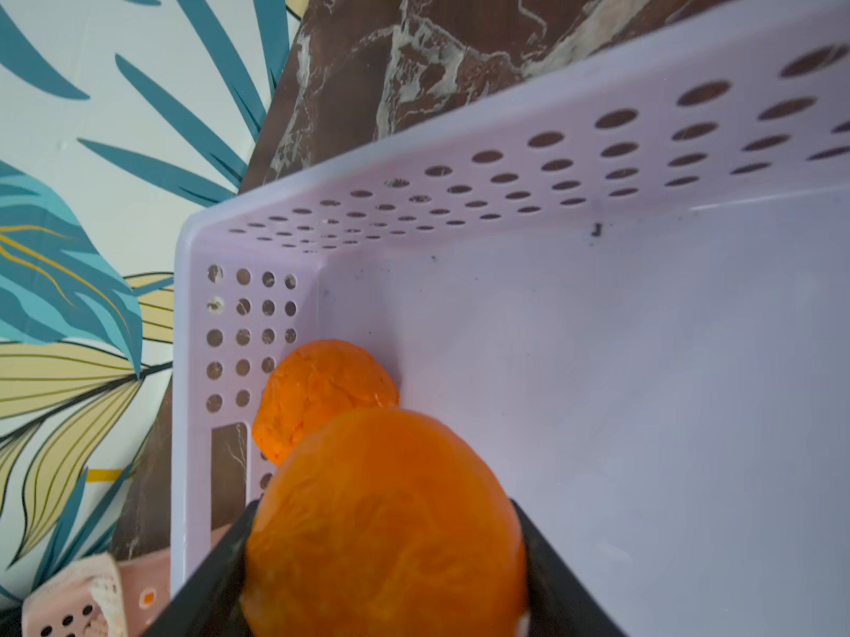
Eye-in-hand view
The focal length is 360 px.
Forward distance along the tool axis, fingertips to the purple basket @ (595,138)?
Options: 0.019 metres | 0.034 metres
0.034 metres
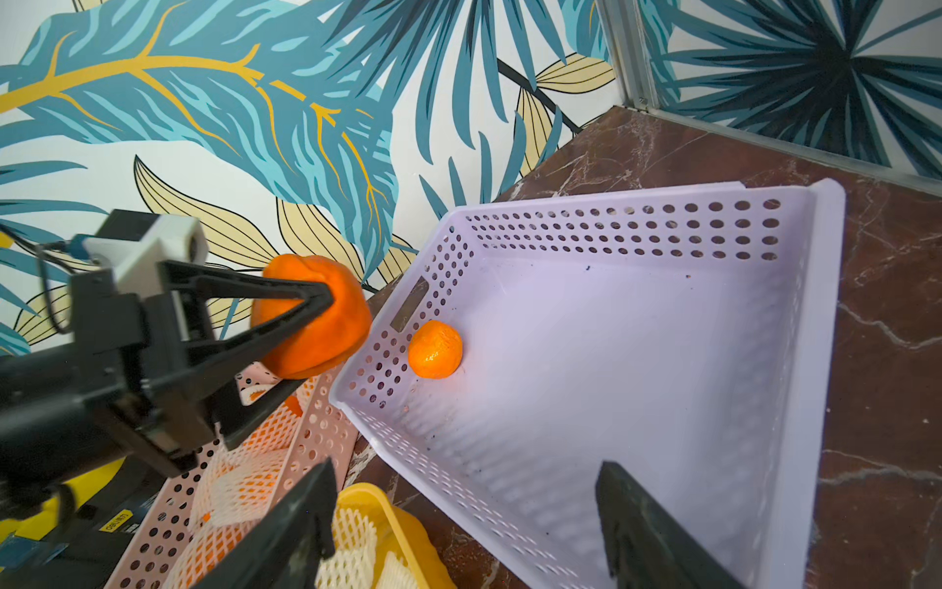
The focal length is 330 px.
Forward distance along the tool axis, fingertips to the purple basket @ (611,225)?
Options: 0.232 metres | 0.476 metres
0.232 metres
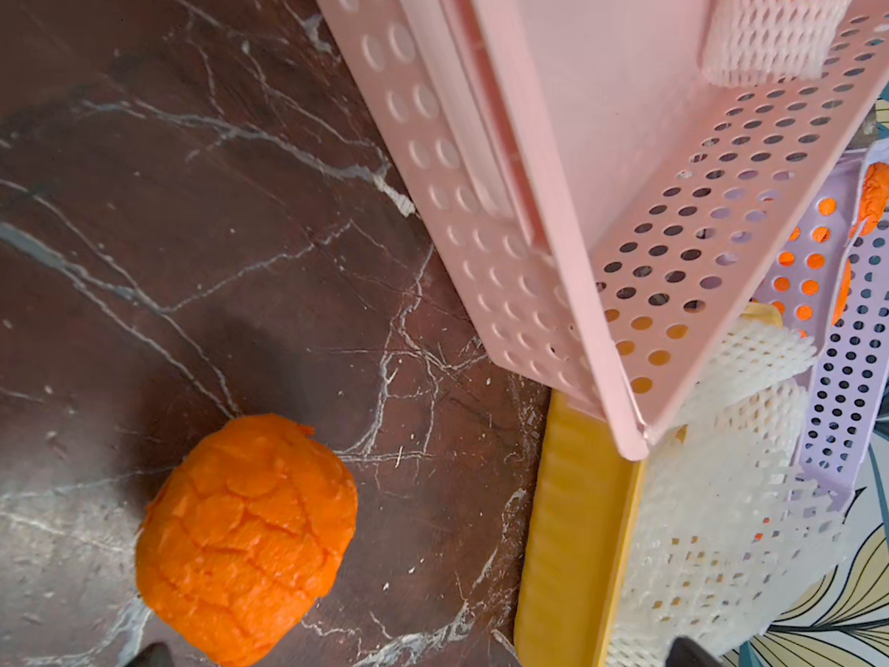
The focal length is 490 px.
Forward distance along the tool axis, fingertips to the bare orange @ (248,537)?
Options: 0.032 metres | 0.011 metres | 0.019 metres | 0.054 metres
0.032 metres
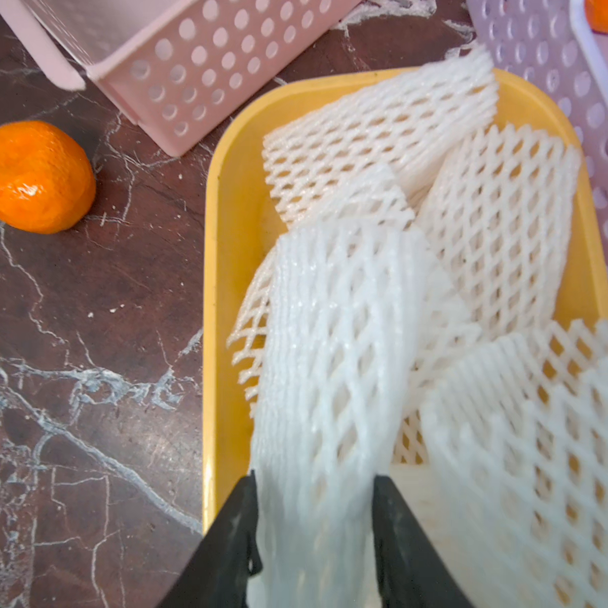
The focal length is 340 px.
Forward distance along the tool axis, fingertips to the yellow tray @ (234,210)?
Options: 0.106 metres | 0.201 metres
0.106 metres
